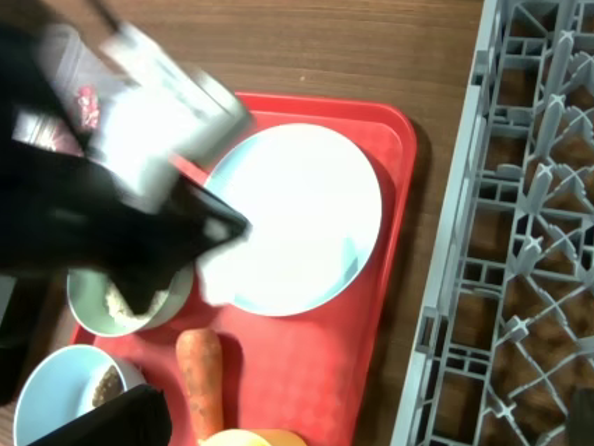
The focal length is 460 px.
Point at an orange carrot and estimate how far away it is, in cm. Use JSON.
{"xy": [199, 354], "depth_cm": 38.3}
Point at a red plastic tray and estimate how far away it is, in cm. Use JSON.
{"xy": [295, 357], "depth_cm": 40.0}
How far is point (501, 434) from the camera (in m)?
0.341
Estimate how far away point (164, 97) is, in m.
0.226
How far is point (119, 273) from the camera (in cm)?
23.9
